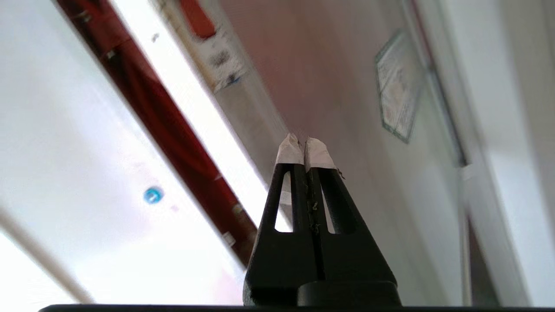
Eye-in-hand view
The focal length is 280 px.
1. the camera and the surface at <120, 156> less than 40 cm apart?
Nope.
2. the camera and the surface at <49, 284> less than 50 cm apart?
Nope.
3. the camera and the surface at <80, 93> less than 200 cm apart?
Yep.
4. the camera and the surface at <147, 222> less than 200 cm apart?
Yep.
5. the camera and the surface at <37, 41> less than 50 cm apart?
Nope.
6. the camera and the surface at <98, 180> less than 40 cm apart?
Nope.
